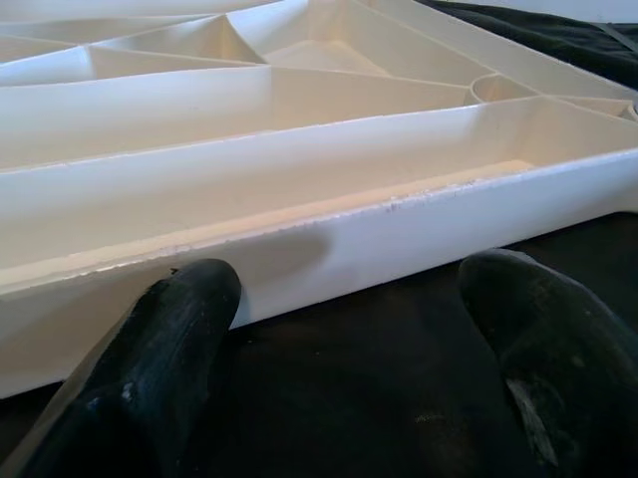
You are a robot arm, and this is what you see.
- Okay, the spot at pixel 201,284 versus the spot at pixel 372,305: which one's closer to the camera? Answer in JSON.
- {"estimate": "spot at pixel 201,284"}
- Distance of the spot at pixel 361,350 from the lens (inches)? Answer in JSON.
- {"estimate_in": 4.8}
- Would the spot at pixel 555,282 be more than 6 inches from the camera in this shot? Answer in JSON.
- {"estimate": false}
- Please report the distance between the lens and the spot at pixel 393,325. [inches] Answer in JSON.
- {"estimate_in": 5.1}
